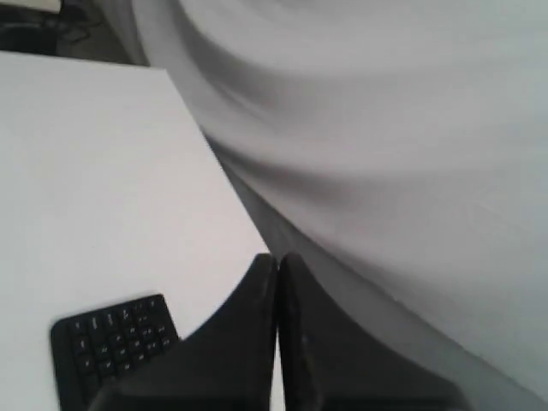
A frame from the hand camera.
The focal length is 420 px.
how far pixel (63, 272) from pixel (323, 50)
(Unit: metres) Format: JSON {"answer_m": 0.610}
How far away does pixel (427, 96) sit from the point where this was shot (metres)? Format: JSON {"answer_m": 0.686}
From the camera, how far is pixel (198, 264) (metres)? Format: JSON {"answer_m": 0.675}
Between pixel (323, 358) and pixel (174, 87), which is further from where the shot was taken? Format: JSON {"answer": "pixel (174, 87)"}
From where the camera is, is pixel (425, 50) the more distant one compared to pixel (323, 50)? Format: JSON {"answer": false}
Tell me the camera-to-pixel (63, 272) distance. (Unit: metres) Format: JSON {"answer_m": 0.574}
